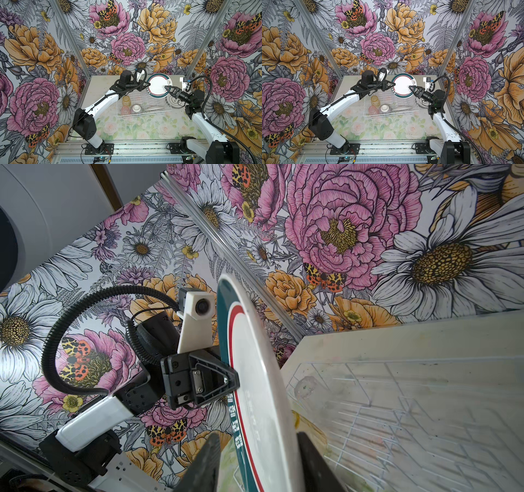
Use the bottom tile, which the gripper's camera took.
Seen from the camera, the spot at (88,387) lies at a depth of 0.679 metres.
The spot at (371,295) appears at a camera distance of 0.555 metres.
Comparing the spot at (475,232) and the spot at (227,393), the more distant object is the spot at (475,232).
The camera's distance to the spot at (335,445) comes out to 0.424 metres.
